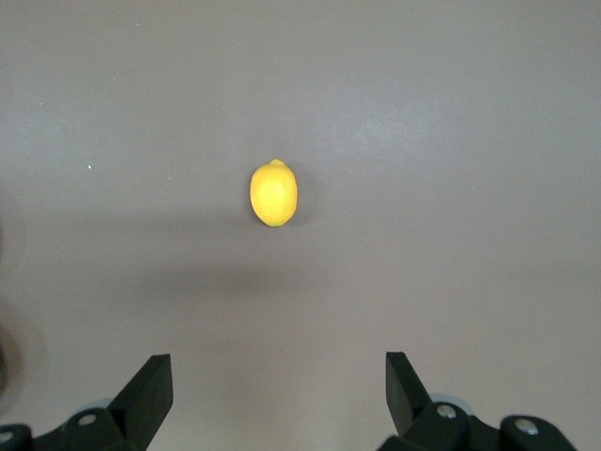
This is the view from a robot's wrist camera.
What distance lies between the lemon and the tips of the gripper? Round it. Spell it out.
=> Thirty-four centimetres
